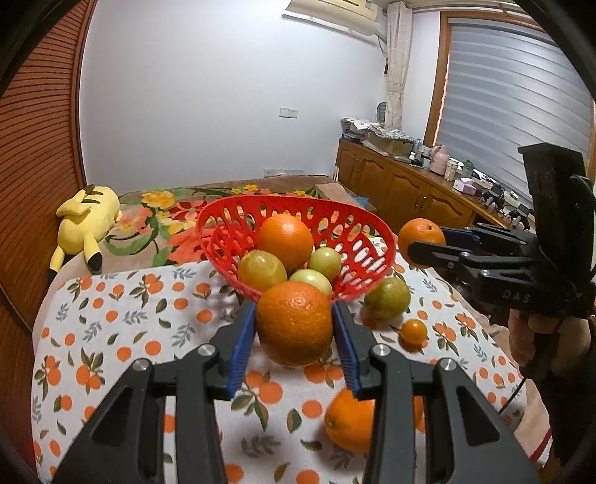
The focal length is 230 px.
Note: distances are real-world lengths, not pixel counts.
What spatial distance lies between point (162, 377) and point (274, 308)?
0.195 ft

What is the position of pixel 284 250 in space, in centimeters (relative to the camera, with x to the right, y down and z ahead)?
(-1.6, 0.3, 30.8)

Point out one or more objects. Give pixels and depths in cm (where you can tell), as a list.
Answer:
- small orange fruit (414, 331): 25.2 cm
- yellow plush toy (88, 220)
- red plastic basket (358, 238): 34.1 cm
- green-yellow fruit (387, 298): 27.2 cm

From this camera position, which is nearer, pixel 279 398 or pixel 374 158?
pixel 279 398

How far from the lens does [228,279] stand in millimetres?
201

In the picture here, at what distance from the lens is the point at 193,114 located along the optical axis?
156.0 cm

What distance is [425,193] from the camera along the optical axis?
4.489 feet

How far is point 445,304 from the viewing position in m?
0.336

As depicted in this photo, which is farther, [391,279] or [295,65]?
[295,65]

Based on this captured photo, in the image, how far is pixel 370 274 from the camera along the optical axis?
0.278 metres

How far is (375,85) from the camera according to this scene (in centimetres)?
192.2

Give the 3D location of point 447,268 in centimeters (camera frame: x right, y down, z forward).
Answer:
(11.0, 1.5, 14.1)

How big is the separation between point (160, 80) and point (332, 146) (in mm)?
1817

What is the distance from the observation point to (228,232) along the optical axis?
1.064 ft

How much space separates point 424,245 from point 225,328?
0.149m

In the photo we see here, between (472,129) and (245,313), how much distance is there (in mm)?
2064

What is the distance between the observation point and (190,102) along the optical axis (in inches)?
58.28

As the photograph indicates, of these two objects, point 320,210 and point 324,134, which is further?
point 324,134
